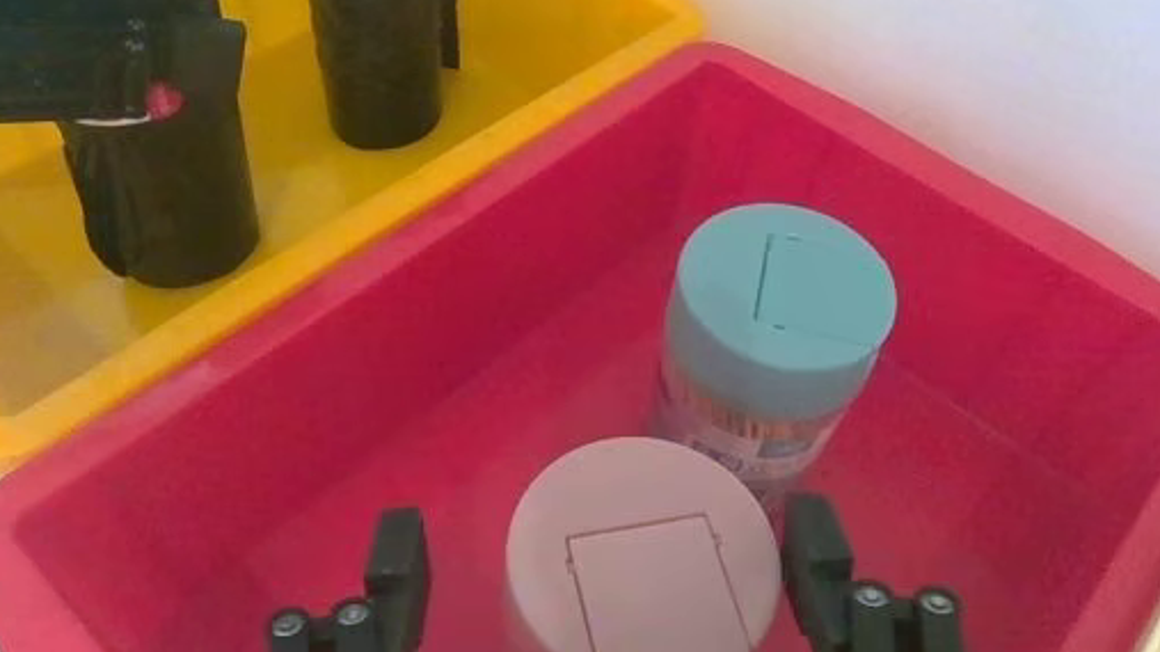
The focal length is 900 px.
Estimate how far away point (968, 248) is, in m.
0.24
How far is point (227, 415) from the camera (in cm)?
20.0
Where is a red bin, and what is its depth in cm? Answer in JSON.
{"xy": [1023, 293], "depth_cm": 24.0}
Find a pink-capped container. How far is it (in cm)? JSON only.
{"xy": [639, 614], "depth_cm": 15.1}
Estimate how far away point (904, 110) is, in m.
0.29
